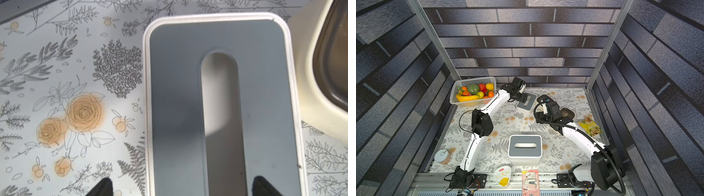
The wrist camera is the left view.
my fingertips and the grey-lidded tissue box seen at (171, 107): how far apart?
0.058 metres
